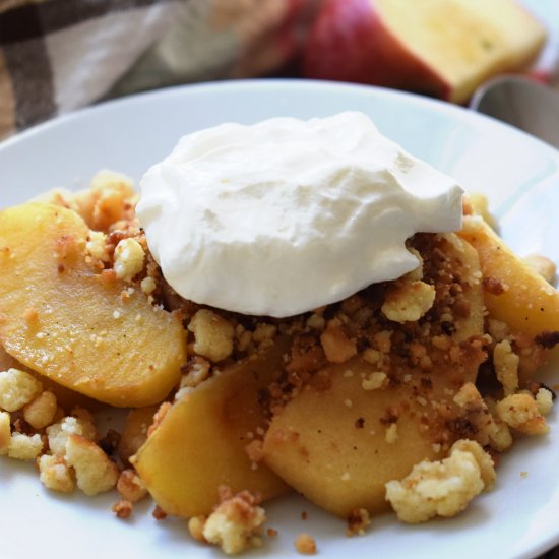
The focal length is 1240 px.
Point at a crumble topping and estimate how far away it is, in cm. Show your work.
Position in the image: (442, 484)
Edges: (394, 508), (490, 459)
Size in pixels = √((490 - 394)² + (508 - 459)²) = 108 px
Real size ≈ 2.0 cm
Depth = focal length × real size / size in pixels = 1240 × 2.0 / 108 = 23.0 cm
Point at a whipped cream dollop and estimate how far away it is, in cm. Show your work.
Position in the image: (290, 212)
Edges: (143, 225), (460, 197)
Size in pixels = √((460 - 143)² + (225 - 197)²) = 318 px
Real size ≈ 6.5 cm
Depth = focal length × real size / size in pixels = 1240 × 6.5 / 318 = 25.3 cm
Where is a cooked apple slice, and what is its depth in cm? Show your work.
Position in the image: (378, 411)
Edges: (301, 492), (482, 295)
Size in pixels = √((482 - 301)² + (492 - 295)²) = 268 px
Real size ≈ 5.3 cm
Depth = focal length × real size / size in pixels = 1240 × 5.3 / 268 = 24.5 cm
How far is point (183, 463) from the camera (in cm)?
24.0
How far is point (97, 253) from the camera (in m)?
0.271
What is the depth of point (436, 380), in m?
0.252
